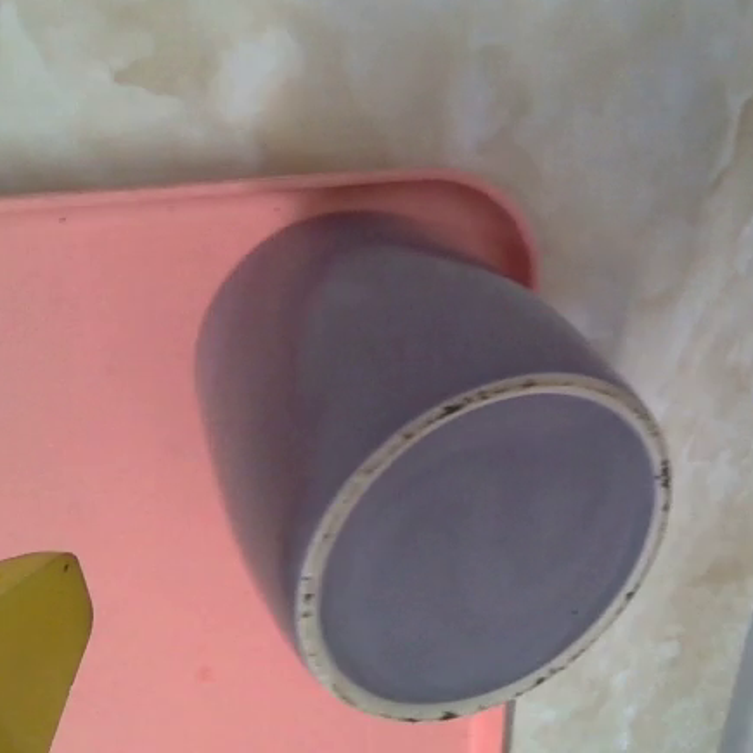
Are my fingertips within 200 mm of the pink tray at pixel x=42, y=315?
yes

